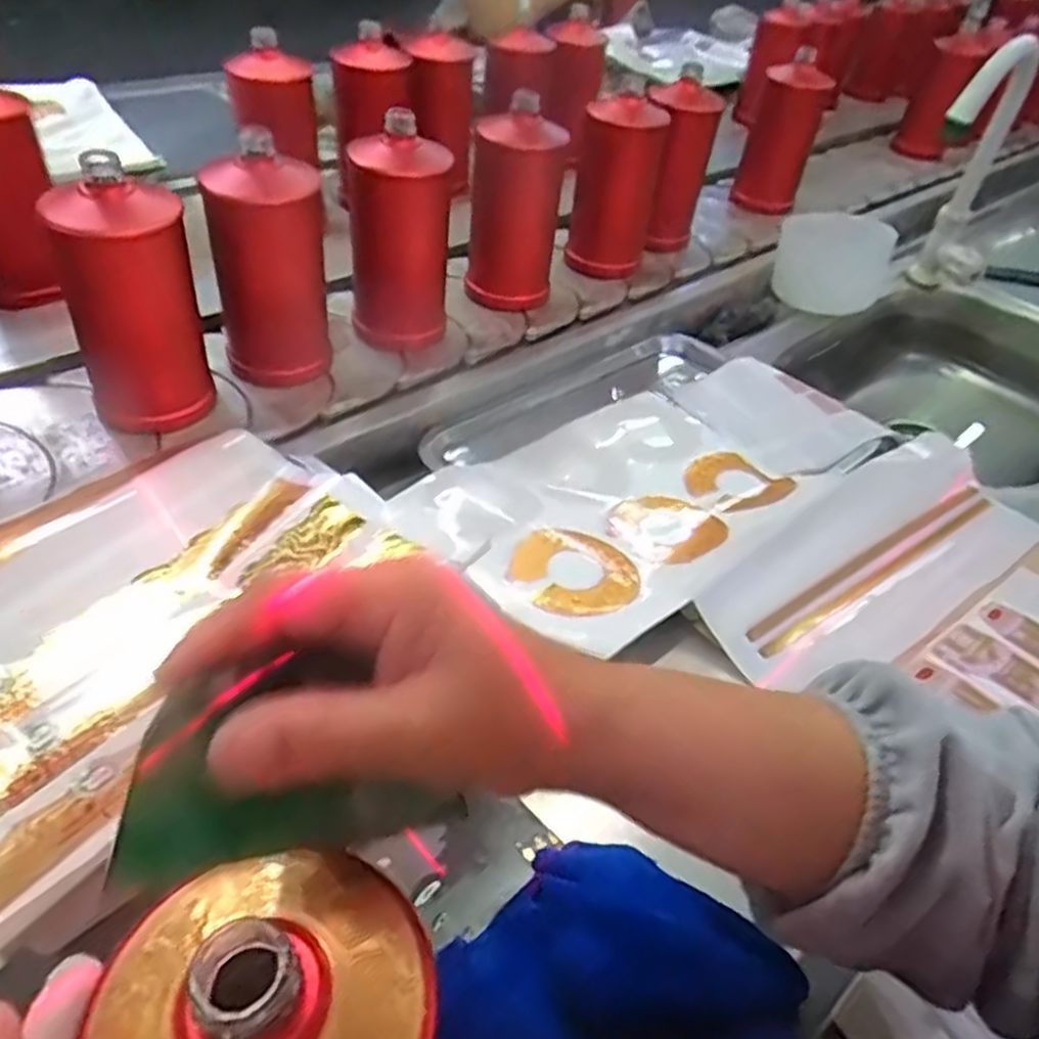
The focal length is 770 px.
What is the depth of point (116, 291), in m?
0.526
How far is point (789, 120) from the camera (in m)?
1.006
